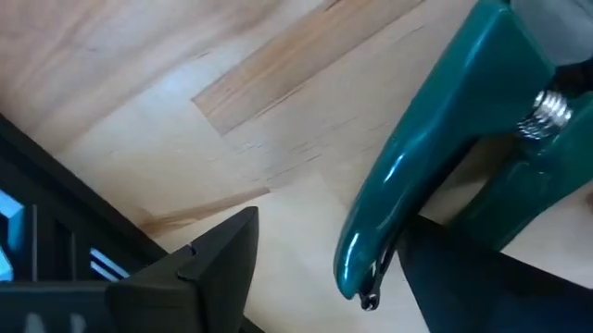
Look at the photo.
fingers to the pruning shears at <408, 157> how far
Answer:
5.0 cm
